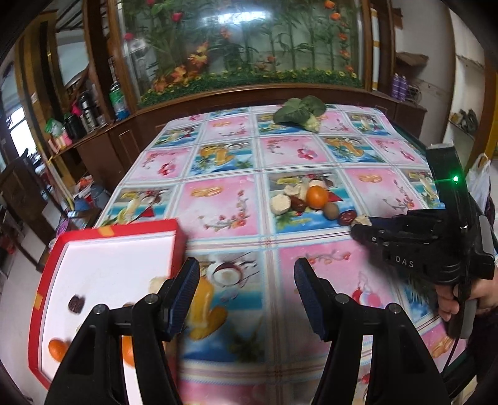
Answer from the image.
Q1. Give the 3D coordinates of the beige chunk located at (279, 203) relative to the camera origin, in meters, with the axis convention x right, y down, z forward.
A1. (0.043, -0.010, 0.254)

